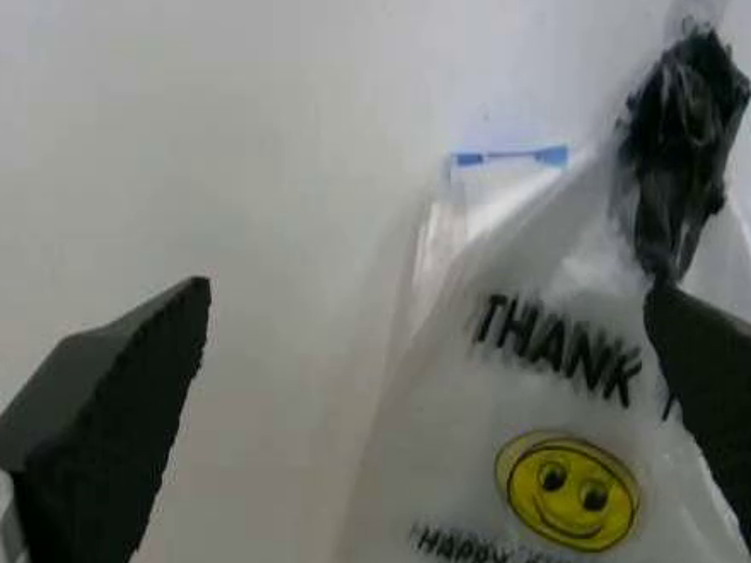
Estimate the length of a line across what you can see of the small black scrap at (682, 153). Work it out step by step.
True size ≈ 7.2 cm
Edge pixels: (623, 139), (725, 164)
Size in pixels = √((725 − 623)² + (164 − 139)²) = 105 px
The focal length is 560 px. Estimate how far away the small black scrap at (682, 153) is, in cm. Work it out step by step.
Depth = focal length × true size ÷ size in pixels = 560 × 7.2 ÷ 105 = 38.4 cm
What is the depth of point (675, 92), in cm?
36.2
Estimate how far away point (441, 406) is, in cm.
40.0
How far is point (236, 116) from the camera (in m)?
0.372
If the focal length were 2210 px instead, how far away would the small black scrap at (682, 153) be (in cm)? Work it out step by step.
Depth = focal length × true size ÷ size in pixels = 2210 × 7.2 ÷ 105 = 151.5 cm
